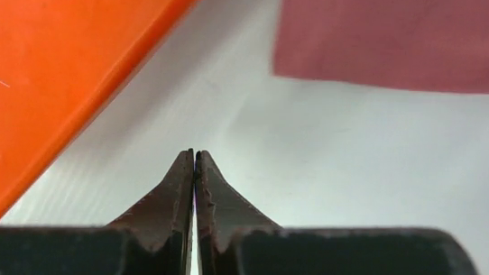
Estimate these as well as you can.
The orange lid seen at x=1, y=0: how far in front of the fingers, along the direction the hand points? Projected onto the approach axis, the distance from the fingertips to the orange lid seen at x=1, y=0 comes to 1.4 cm.
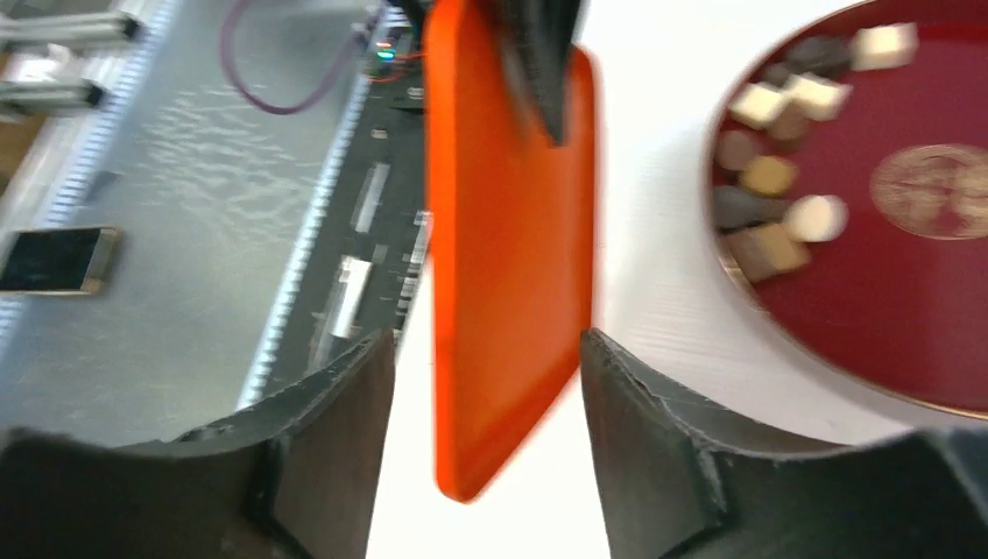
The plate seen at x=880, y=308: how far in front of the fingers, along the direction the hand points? Projected onto the approach axis, the distance from the fingertips to the plate seen at x=880, y=308 comes to 10.6 cm.
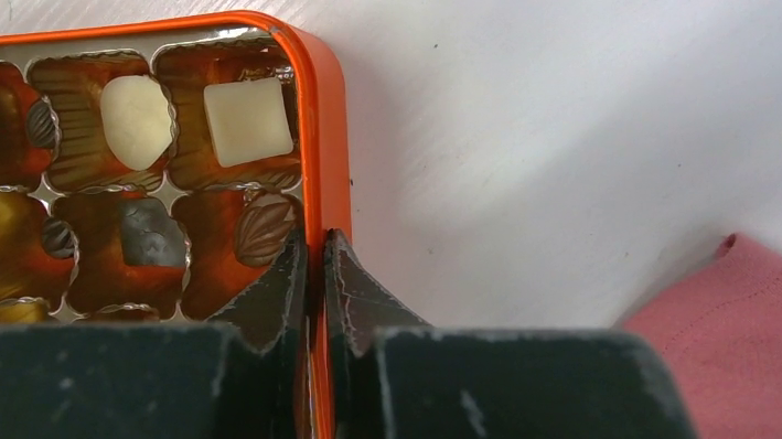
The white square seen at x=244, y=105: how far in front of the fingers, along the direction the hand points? Projected onto the approach axis, the distance from the fingertips to the white square seen at x=244, y=105 comes to 3.7 cm.
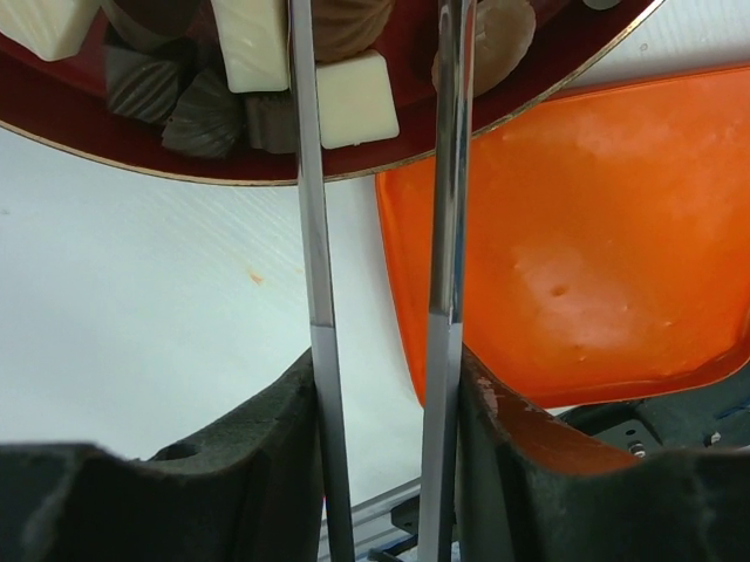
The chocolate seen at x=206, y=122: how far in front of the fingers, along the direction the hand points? Projected onto the approach axis, the distance from the fingertips to the chocolate seen at x=206, y=122 comes to 5.8 cm.
